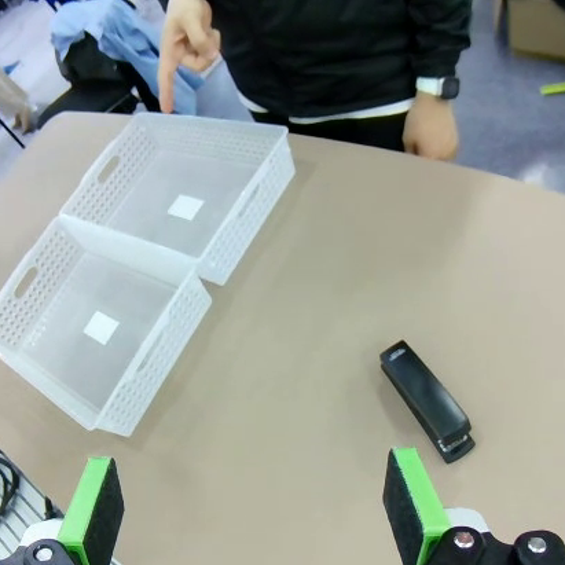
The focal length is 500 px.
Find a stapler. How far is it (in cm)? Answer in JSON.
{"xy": [426, 400], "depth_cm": 40.3}
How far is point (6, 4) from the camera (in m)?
4.47
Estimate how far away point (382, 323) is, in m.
0.51
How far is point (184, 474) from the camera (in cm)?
51.5
